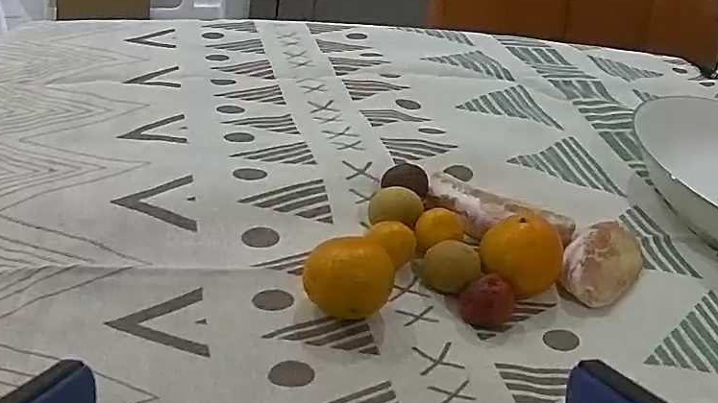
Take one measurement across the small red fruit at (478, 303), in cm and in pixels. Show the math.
True span ~ 2.7 cm
Endpoints: (457, 303), (516, 303)
Span in the image = 516 - 457 = 59 px
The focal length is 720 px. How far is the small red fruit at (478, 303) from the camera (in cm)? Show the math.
Distance = focal length * true span / span in the image = 720 * 2.7 / 59 = 32.9 cm
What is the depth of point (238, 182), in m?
0.391
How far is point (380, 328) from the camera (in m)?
0.310
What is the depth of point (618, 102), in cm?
56.3
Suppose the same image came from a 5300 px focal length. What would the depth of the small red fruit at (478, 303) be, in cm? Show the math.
Distance = focal length * true span / span in the image = 5300 * 2.7 / 59 = 242.5 cm
